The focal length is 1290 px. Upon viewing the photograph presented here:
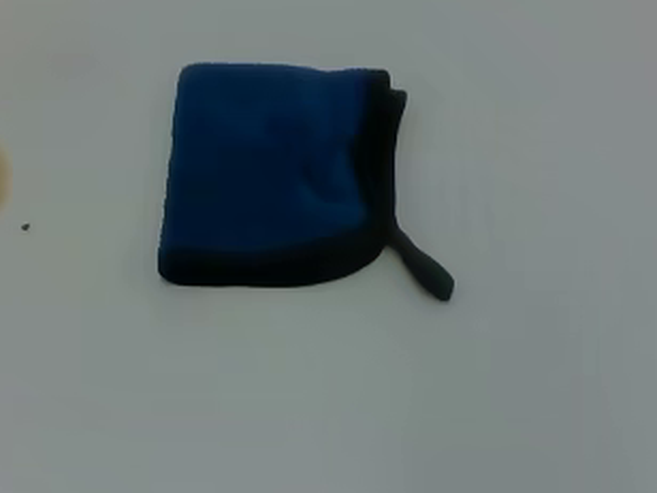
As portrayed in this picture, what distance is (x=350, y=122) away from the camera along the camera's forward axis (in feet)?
2.02

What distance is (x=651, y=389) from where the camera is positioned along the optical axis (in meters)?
0.54

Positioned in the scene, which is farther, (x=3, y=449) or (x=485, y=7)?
(x=485, y=7)

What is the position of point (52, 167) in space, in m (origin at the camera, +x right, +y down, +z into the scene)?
(-0.130, -0.037, 0.613)

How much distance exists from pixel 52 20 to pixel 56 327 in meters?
0.19

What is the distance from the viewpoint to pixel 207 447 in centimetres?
52.6

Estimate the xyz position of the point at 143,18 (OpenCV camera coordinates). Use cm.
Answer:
(-9.4, -11.6, 67.0)

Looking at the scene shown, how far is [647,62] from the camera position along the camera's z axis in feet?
2.12

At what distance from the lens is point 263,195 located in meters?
0.59

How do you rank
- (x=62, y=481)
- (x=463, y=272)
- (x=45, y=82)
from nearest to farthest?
(x=62, y=481) → (x=463, y=272) → (x=45, y=82)

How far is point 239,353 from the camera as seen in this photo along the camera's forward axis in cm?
55.2

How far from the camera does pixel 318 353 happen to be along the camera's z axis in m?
0.55

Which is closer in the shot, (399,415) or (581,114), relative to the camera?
(399,415)

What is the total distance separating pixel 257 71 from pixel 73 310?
0.15 m

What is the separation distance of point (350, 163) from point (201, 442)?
6.09 inches

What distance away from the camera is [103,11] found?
67.3 centimetres

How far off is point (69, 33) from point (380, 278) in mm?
217

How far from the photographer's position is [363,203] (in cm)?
58.9

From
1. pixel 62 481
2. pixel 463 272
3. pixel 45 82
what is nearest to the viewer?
pixel 62 481

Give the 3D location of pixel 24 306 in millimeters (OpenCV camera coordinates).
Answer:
(-134, 26, 568)

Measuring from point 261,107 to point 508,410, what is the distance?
192 mm

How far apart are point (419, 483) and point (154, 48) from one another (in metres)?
0.27
